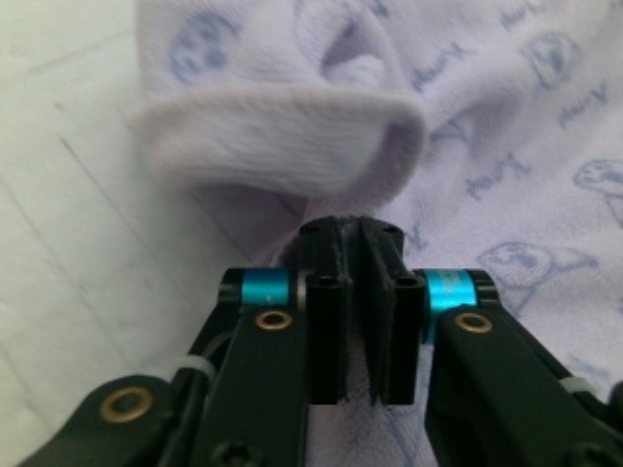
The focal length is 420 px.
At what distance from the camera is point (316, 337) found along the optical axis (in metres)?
0.078

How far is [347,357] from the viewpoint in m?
0.081

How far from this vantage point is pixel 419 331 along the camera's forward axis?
78 millimetres

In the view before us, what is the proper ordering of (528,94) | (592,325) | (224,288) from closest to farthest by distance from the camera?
(224,288) → (592,325) → (528,94)

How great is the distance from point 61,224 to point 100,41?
0.077m

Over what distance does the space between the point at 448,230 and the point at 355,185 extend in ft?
0.109

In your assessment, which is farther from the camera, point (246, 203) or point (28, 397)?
point (246, 203)

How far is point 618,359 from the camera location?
0.319 ft

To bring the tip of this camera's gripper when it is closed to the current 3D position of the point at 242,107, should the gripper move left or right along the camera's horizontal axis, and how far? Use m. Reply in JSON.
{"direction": "left", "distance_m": 0.022}

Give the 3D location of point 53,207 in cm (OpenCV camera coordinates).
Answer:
(-7.2, -0.7, 11.7)

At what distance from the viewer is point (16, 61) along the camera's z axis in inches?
5.57

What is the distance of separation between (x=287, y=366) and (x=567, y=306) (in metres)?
0.078

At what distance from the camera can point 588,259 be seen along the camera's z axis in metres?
0.110

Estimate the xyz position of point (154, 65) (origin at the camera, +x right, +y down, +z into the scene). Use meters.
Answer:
(-0.035, -0.037, 0.093)

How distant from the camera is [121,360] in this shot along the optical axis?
3.92 inches

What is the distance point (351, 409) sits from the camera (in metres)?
0.084

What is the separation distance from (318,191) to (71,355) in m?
0.070

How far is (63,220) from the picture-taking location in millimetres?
115

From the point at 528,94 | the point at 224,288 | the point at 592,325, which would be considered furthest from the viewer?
the point at 528,94

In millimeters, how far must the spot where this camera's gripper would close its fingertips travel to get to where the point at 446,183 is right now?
38

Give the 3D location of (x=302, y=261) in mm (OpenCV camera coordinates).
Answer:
(-2, 6, 86)

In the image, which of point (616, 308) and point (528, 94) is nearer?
point (616, 308)

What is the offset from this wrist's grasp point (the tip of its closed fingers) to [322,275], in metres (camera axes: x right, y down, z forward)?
(-0.006, 0.000, -0.035)

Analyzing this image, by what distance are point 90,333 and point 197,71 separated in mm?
67

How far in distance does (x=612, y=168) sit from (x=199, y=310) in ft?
0.454

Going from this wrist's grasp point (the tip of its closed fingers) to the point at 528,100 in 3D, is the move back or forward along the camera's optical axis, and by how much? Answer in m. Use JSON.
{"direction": "forward", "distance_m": 0.026}
